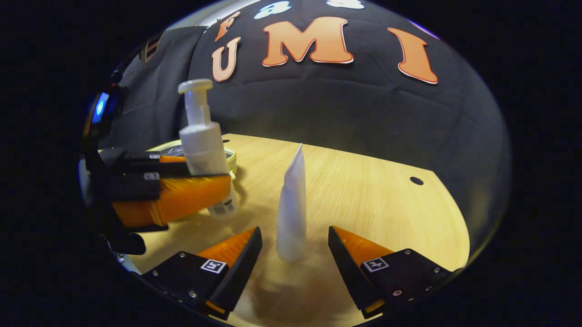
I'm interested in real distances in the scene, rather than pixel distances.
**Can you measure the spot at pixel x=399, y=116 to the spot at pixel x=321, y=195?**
about 39.0 centimetres

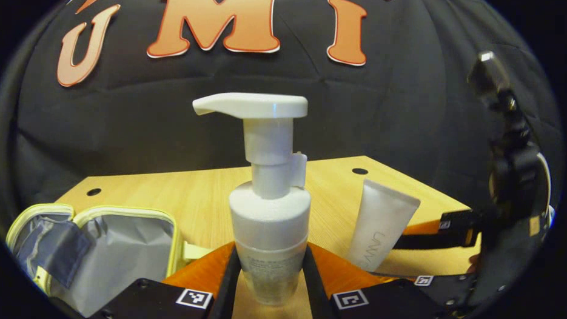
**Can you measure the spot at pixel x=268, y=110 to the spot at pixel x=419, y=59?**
about 106.5 centimetres

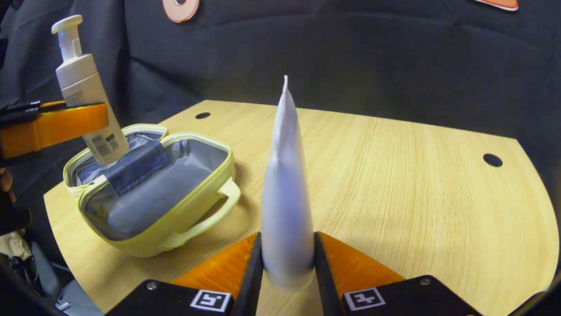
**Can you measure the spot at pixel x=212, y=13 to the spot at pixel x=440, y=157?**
about 73.9 centimetres

